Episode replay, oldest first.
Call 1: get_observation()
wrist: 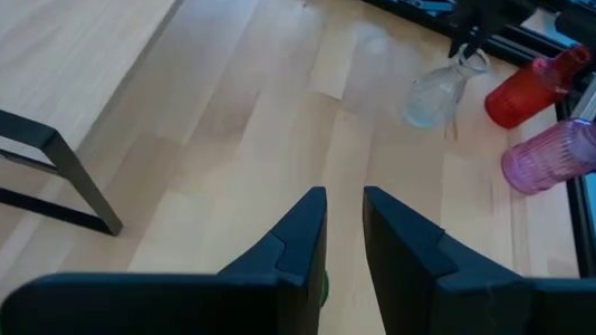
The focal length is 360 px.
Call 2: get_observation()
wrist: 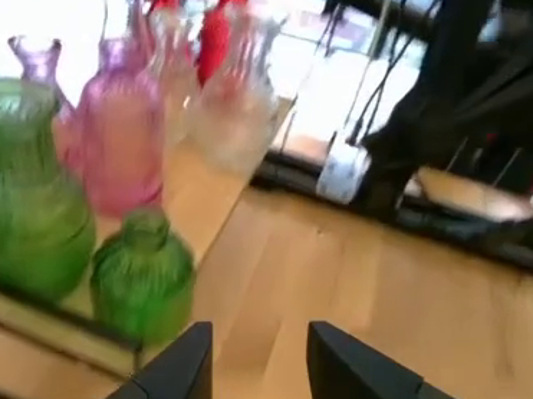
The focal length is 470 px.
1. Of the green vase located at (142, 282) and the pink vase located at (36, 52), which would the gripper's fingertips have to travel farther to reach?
The pink vase.
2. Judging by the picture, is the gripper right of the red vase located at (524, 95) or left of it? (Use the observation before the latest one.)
Left.
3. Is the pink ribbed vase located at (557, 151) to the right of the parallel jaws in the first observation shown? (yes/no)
Yes.
